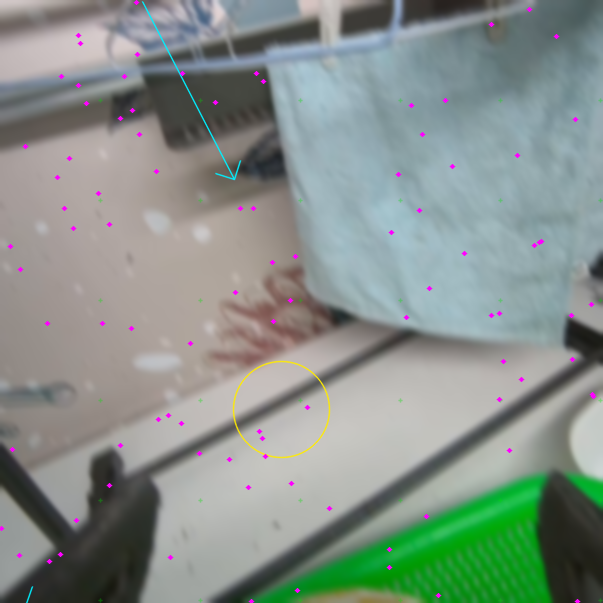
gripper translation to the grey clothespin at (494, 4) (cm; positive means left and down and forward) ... -12.1, -11.7, 31.6
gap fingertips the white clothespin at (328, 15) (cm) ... 35.7
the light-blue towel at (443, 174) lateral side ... right
